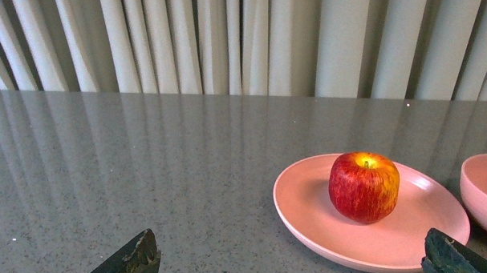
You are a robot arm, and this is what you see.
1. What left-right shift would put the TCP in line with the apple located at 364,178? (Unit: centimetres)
right 9.4 centimetres
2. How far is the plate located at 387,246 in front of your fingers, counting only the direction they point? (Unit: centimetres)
15.1 centimetres
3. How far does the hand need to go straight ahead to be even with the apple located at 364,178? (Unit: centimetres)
17.9 centimetres
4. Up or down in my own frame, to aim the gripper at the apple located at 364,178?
down
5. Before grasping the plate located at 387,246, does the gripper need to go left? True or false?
false
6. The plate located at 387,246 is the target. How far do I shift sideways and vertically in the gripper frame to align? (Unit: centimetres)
right 11.9 centimetres and down 15.2 centimetres
